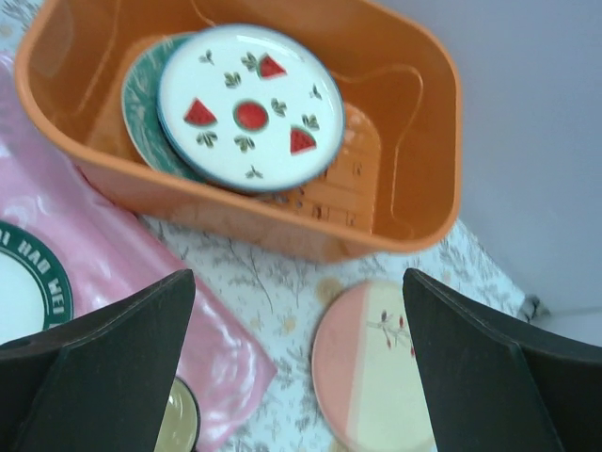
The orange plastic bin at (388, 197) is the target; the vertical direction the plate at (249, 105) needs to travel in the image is down.
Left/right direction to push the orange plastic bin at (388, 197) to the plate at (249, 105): left.
